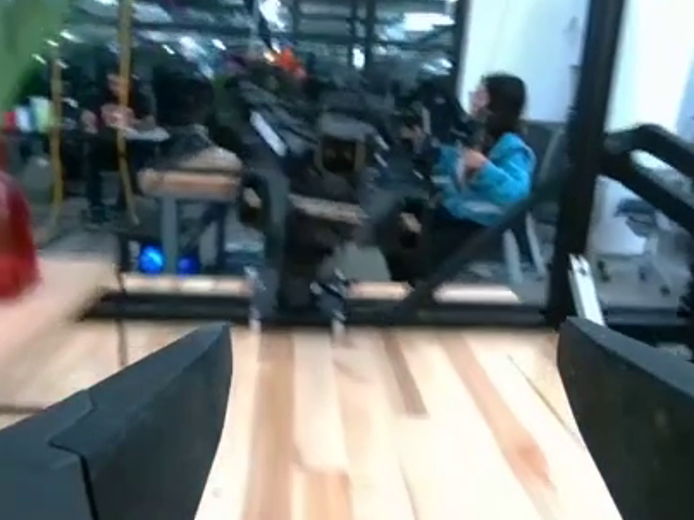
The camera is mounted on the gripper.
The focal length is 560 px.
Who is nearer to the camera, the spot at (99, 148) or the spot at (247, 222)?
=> The spot at (247, 222).
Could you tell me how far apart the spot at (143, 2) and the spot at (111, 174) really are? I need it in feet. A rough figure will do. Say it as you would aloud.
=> Five feet.
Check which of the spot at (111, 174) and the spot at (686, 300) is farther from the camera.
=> The spot at (111, 174).
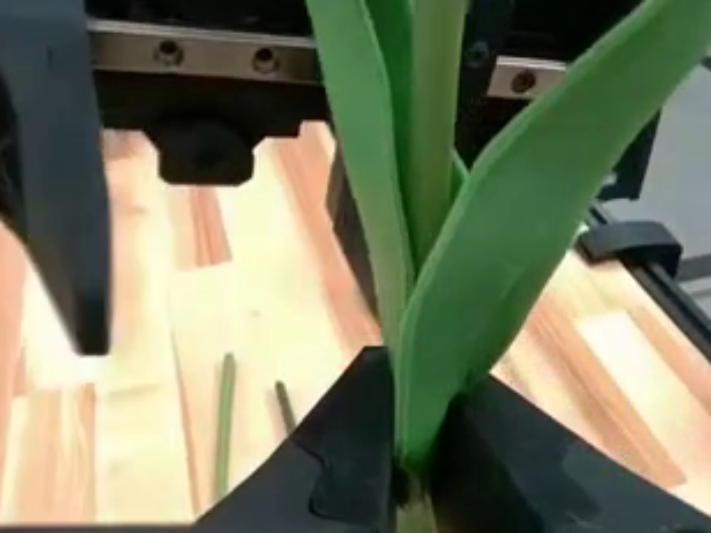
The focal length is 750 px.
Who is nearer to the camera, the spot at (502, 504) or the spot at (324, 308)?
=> The spot at (502, 504).
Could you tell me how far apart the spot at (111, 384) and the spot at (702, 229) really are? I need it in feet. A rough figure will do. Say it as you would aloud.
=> Six feet.
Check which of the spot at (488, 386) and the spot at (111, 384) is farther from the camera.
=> The spot at (111, 384).
